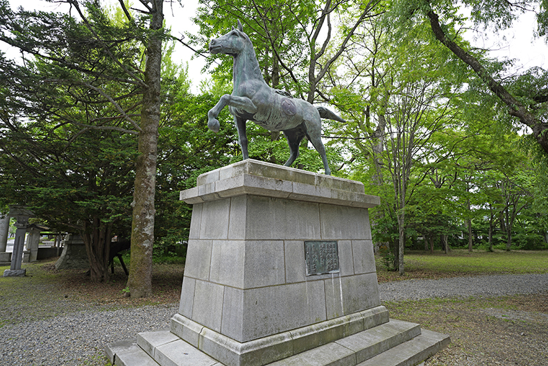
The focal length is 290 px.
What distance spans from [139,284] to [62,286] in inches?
166

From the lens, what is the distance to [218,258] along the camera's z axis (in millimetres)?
3625

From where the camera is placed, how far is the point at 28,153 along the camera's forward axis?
932cm

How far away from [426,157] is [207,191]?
12.3 meters

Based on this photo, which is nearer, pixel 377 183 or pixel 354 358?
pixel 354 358

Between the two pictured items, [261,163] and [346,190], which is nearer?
[261,163]

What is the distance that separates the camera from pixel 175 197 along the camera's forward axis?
960 cm

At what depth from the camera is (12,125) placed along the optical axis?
29.1 feet

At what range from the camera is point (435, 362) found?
3844 mm

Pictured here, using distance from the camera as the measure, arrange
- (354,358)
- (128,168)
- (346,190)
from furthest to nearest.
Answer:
1. (128,168)
2. (346,190)
3. (354,358)

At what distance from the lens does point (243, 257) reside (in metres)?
3.21

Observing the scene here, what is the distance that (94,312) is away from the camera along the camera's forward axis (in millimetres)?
6832

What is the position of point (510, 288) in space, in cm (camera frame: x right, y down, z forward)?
(785, 349, 956)

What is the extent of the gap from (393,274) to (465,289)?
3.51m

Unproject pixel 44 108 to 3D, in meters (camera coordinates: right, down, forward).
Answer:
(-6.57, -2.14, 8.24)

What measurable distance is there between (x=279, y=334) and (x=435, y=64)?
11.5 meters

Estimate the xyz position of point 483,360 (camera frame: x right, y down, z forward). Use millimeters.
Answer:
(2856, 2422, 3916)

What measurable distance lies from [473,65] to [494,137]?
9.75 ft

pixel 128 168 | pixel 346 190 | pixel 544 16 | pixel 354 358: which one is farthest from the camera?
pixel 128 168

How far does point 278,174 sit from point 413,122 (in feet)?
35.1

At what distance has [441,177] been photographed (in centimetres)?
1489

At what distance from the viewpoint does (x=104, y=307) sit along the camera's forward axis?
7305 mm

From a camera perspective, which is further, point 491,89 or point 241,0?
point 241,0
